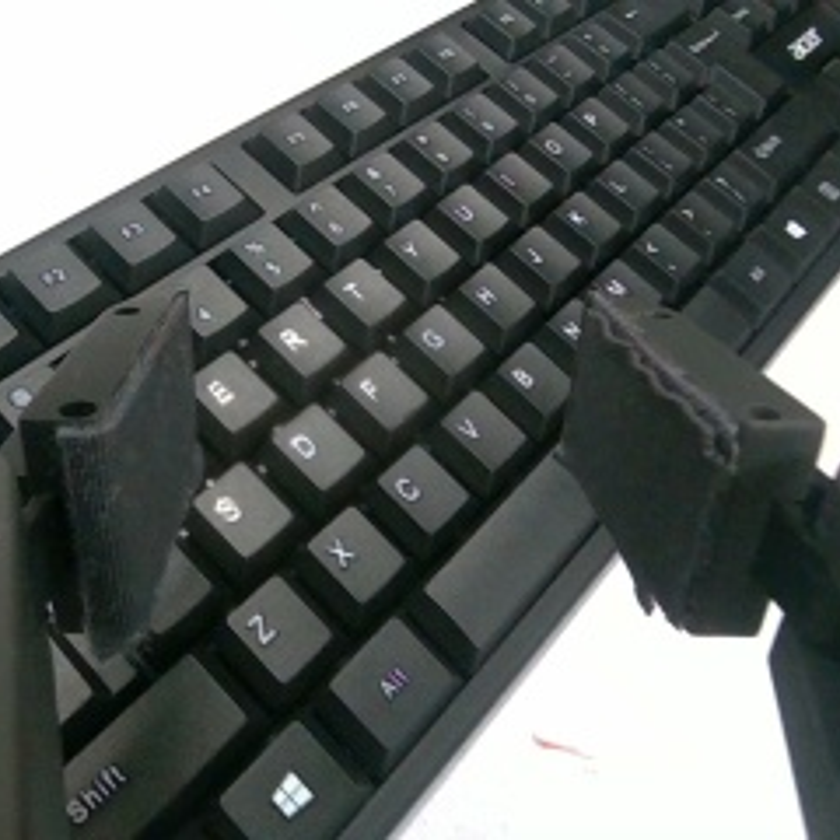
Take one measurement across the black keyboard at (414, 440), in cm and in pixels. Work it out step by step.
Real size ≈ 13.2 cm
Endpoints: (245, 127), (530, 653)
Size in the image = √((530 - 245)² + (653 - 127)²) = 598 px
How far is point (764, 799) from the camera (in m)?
0.146
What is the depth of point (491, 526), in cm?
14.3
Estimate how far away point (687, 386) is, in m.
0.084
